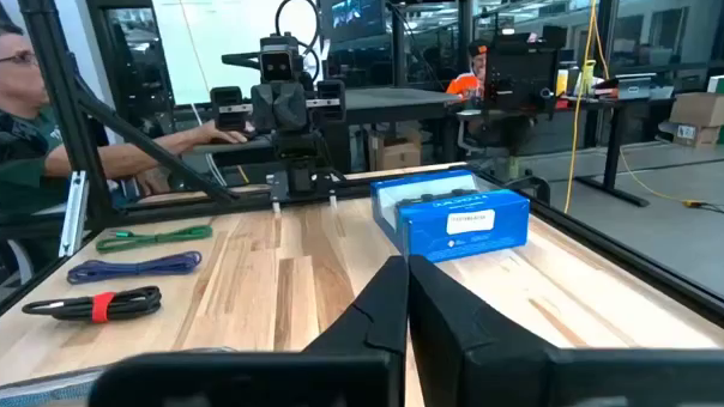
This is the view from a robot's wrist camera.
> the depth at the spot at pixel x=80, y=285? Answer in a sentence.
The estimated depth of the spot at pixel x=80, y=285 from the camera is 0.50 m.
> From the camera, how far is the spot at pixel x=544, y=11? Answer in a sentence.
The estimated depth of the spot at pixel x=544, y=11 from the camera is 3.60 m.
> distance camera the spot at pixel x=611, y=311
Answer in a sentence.
Relative to the camera, the spot at pixel x=611, y=311 sits at a depth of 0.38 m.
> Is it the spot at pixel x=354, y=23 or the spot at pixel x=174, y=95 that's closer to the camera? Answer in a sentence.
Out of the spot at pixel x=354, y=23 and the spot at pixel x=174, y=95, closest to the camera is the spot at pixel x=354, y=23.
> What's the distance from my viewpoint to the spot at pixel x=598, y=171? Answer in a sentence.
In camera coordinates, the spot at pixel x=598, y=171 has a depth of 3.39 m.
> Depth of the spot at pixel x=694, y=40 from the viewer? Answer in a sentence.
The range from the camera to the spot at pixel x=694, y=40 is 3.95 m.
> How long would a straight line from the spot at pixel x=598, y=171 to the spot at pixel x=174, y=95 be? Answer in a sentence.
Taking depth into account, the spot at pixel x=598, y=171 and the spot at pixel x=174, y=95 are 3.65 m apart.
